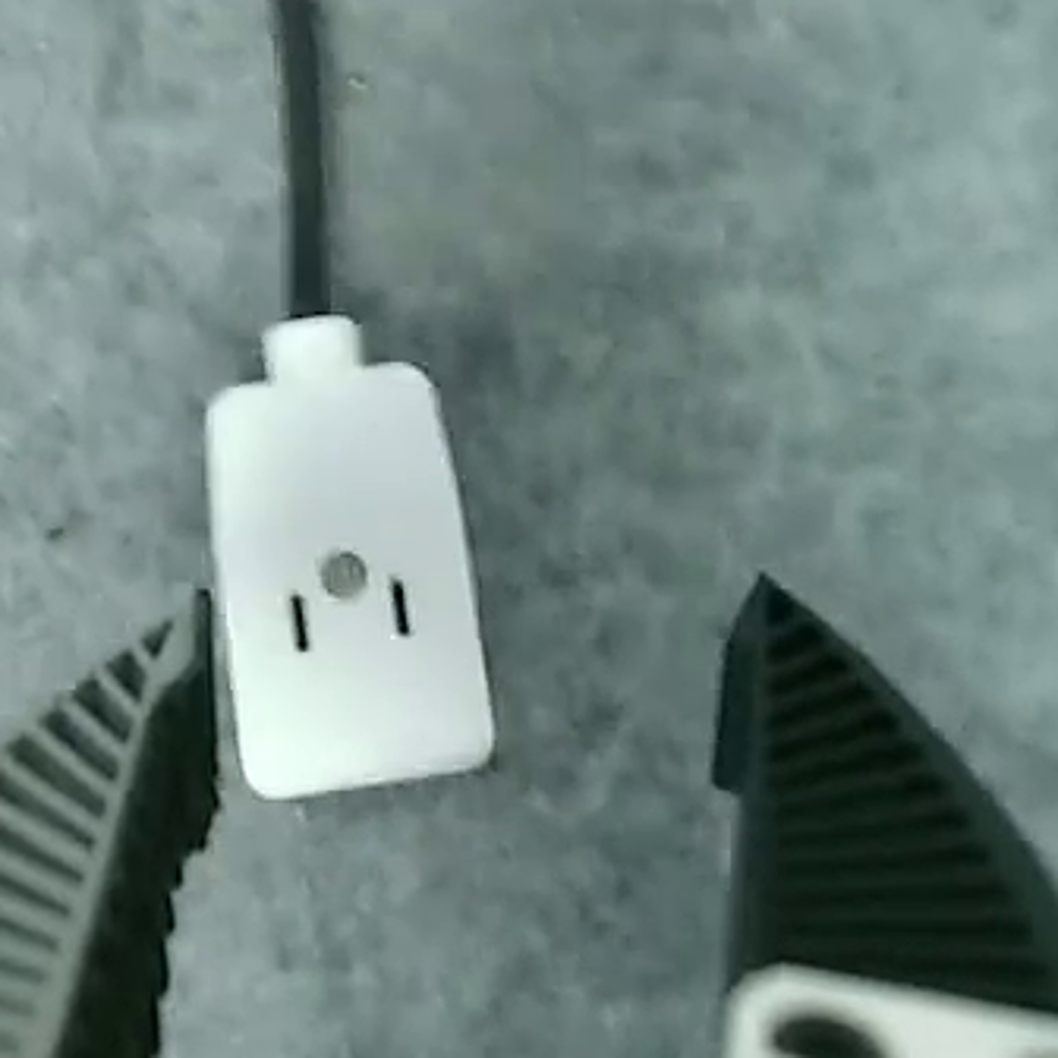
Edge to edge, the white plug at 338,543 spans 1.2 inches.
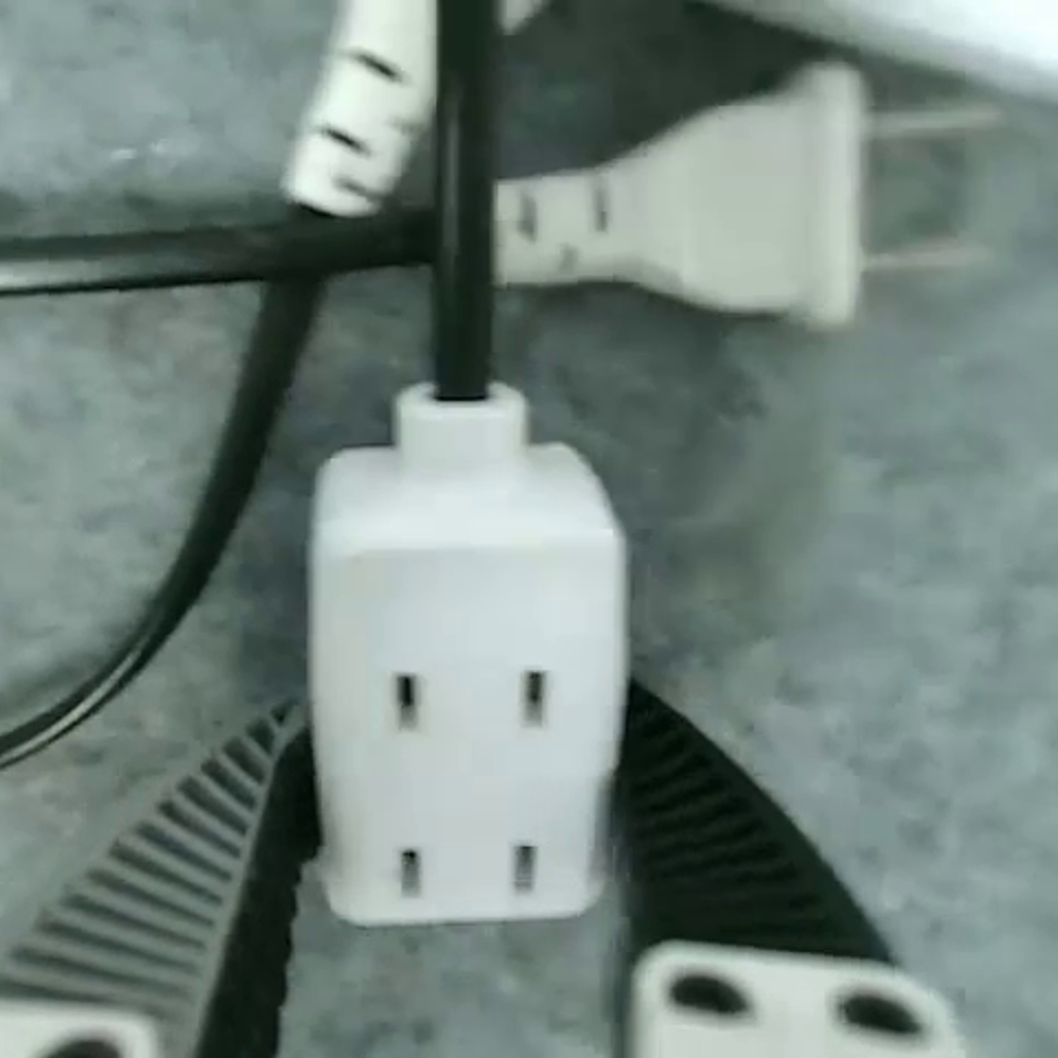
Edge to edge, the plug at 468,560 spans 1.2 inches.
